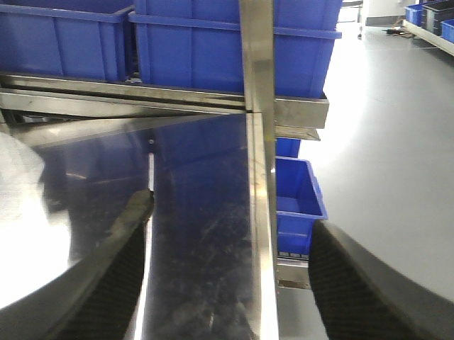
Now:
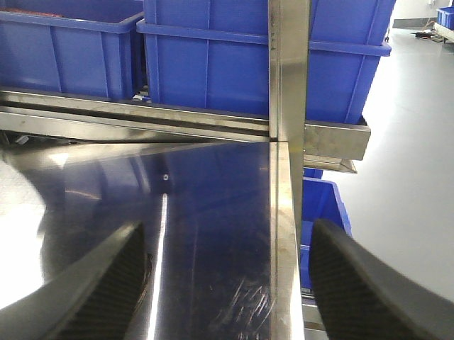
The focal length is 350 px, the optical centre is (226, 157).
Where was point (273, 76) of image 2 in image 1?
[246, 56]
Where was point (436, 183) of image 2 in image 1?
[403, 164]
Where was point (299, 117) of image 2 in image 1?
[269, 93]
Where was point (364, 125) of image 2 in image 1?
[324, 98]
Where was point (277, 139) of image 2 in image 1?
[252, 111]
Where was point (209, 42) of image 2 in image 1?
[192, 30]
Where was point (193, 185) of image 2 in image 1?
[182, 145]
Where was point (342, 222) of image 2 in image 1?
[316, 197]
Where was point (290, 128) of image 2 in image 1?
[263, 102]
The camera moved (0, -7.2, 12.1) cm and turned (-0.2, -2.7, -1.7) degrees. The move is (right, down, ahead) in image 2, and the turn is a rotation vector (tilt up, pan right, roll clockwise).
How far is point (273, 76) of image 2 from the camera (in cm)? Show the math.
Match in image 1: (246, 56)
Lens distortion: small
Without the rotation = (246, 56) rotated by (0.2, 2.7, 1.7) degrees = (266, 55)
Parallax in y = 55 - 76 = -21 px
Pixels from centre = 55 - 157 = -102 px
Depth = (focal length * move down - pixels from centre * move ahead) / parallax = (350 * (-7.2) - (-102) * 12.1) / (-21) = (-2520 - (-1234.2)) / (-21) = -1285.8 / (-21) = 61.2 cm
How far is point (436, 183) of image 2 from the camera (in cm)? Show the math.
Match in image 1: (403, 164)
Lens distortion: small
Without the rotation = (403, 164) rotated by (0.2, 2.7, 1.7) degrees = (424, 169)
Parallax in y = 169 - 183 = -14 px
Pixels from centre = 169 - 157 = 12 px
Depth = (focal length * move down - pixels from centre * move ahead) / parallax = (350 * (-7.2) - 12 * 12.1) / (-14) = (-2520 - 145.2) / (-14) = -2665.2 / (-14) = 190.4 cm
